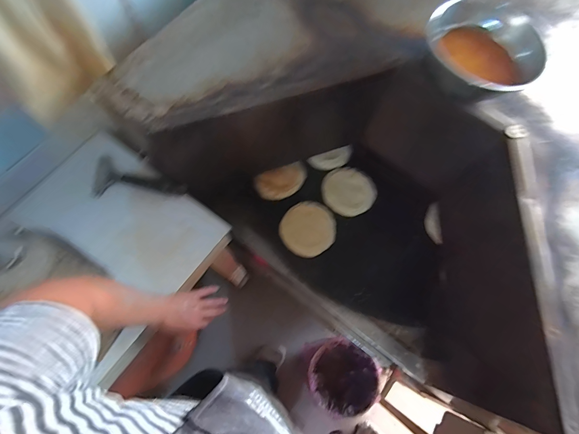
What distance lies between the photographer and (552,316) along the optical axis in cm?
42.2

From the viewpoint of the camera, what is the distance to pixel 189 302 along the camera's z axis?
0.608 metres

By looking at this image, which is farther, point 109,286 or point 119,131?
point 119,131

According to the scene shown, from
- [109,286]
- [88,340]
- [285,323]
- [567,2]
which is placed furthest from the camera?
[285,323]

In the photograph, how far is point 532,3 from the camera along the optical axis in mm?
636

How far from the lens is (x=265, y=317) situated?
128.3 cm

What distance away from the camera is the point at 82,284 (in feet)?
1.260

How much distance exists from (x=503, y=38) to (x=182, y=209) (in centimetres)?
65.8

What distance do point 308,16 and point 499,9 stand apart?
12.34 inches

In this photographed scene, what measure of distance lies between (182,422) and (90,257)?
494 mm

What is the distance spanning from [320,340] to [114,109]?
102.4 centimetres

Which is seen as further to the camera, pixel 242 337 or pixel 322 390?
pixel 242 337

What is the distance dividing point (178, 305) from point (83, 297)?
20.9 centimetres

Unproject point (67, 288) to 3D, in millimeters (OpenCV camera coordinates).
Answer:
(-265, 86, 371)

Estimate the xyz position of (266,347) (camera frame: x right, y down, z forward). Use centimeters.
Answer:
(-9.4, 52.7, 124.6)

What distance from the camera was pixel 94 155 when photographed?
28.52 inches

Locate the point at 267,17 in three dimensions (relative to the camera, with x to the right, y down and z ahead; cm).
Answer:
(-4.1, -37.9, 58.8)

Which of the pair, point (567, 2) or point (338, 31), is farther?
point (567, 2)

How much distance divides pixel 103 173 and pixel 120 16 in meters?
0.319

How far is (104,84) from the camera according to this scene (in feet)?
1.701

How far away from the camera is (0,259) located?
56.5cm

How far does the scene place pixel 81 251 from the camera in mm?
634

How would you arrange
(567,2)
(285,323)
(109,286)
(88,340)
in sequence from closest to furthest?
(88,340) < (109,286) < (567,2) < (285,323)
